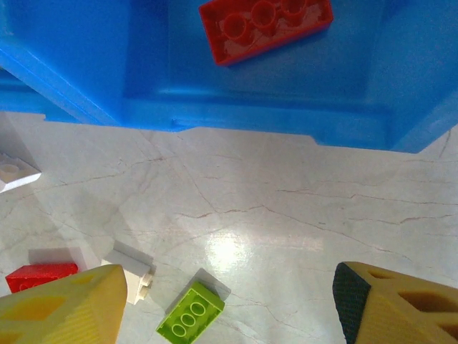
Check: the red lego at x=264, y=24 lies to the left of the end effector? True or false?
False.
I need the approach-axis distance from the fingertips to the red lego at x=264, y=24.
0.10 m.
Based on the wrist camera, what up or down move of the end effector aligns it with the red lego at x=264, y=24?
Up by 0.08 m.
